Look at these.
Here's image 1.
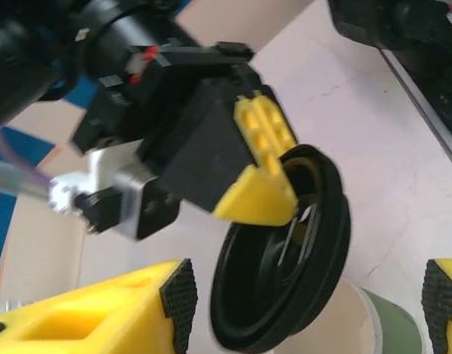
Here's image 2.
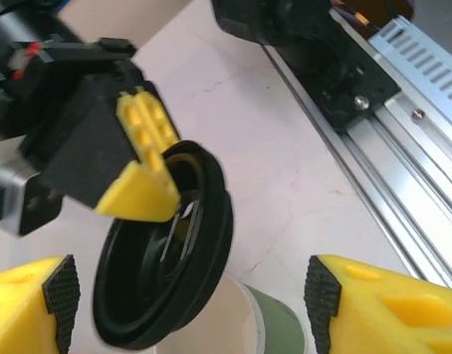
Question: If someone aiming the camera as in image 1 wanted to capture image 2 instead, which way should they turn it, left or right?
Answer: Right.

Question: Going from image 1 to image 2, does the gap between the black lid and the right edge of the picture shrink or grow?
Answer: Grow.

